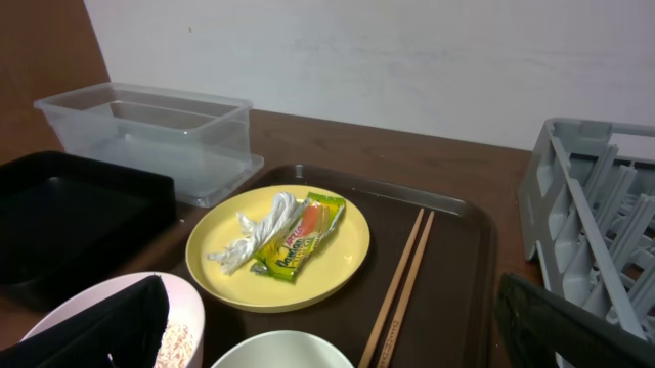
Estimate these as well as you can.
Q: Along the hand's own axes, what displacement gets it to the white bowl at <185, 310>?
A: Go 0.107 metres left, 0.124 metres down and 0.118 metres forward.
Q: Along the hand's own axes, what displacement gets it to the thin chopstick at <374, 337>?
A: Go 0.038 metres right, 0.146 metres down and 0.112 metres forward.
